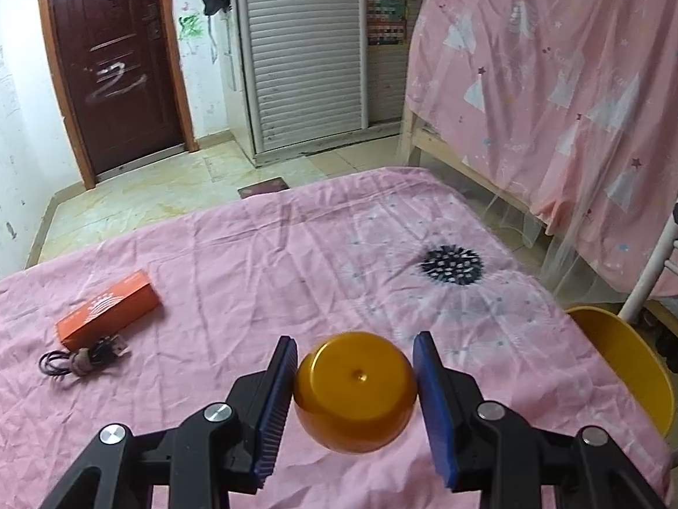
The brown door seen at (110,71) stays where it is. Does the orange ball seen at (354,400) need to be moved left or right to reach it?
(A) right
(B) left
B
In the photo, does the brown door seen at (110,71) lie right or left of the white shutter cupboard seen at (305,24)?
(A) right
(B) left
B
With the gripper camera view in mind, would the orange ball seen at (354,400) be wider than 6.2 centimetres?
(A) Yes
(B) No
B
From the orange box seen at (109,309), in which camera directions and by how much does the orange ball seen at (354,400) lie? Left/right, up/down, forward/back please.
(A) right 18.6 centimetres, down 0.2 centimetres, back 12.7 centimetres
(B) left 18.6 centimetres, down 0.2 centimetres, back 12.7 centimetres
A
On the screen, to get to the orange box seen at (109,309), which vertical direction does the brown door seen at (110,71) need to take?
(A) down
(B) up
A
To get the white shutter cupboard seen at (305,24) over to the orange box seen at (109,309), would it have to move closer to the camera or farther from the camera?
(A) farther
(B) closer
B
Is the orange ball seen at (354,400) a place that the brown door seen at (110,71) reaches by moving closer to the camera or farther from the camera?
(A) farther
(B) closer
B
